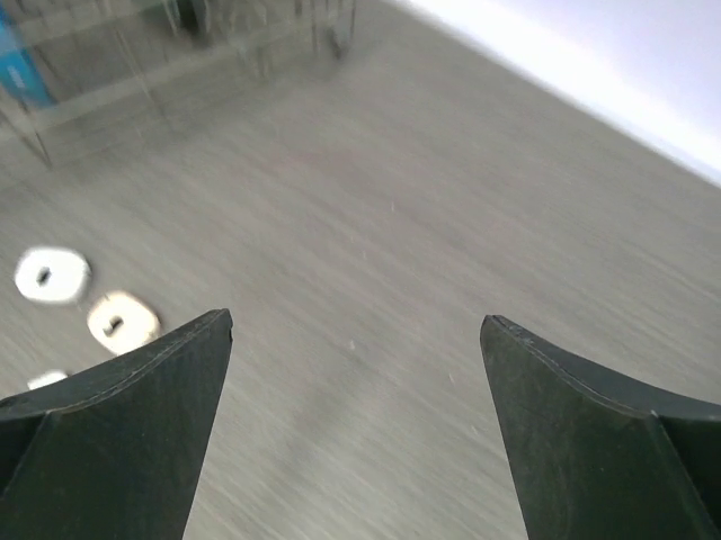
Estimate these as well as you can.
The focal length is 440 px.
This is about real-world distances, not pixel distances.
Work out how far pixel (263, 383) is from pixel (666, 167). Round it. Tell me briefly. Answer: Roughly 0.52 metres in a straight line.
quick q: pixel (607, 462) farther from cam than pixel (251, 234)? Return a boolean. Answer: False
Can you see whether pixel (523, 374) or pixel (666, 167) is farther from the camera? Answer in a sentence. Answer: Pixel (666, 167), it's more distant.
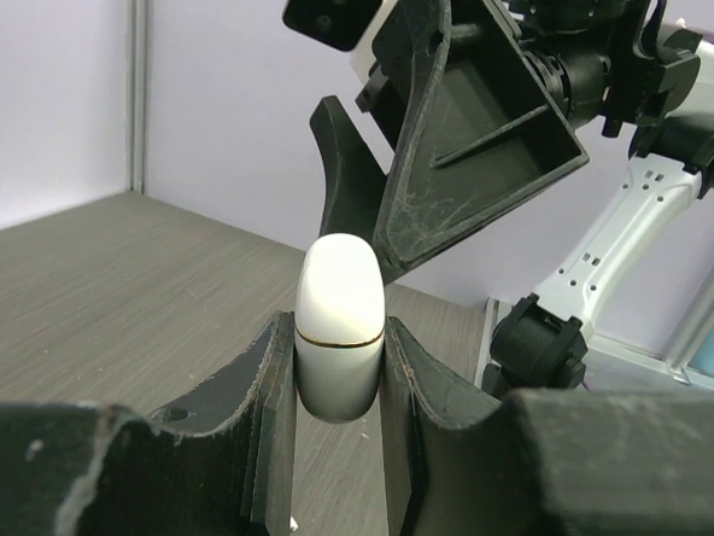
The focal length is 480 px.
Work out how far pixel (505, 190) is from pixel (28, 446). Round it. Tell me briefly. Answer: Roughly 0.15 metres in a straight line.
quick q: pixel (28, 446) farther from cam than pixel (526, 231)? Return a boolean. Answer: False
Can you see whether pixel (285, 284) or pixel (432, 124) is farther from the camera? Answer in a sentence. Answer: Pixel (285, 284), it's more distant.
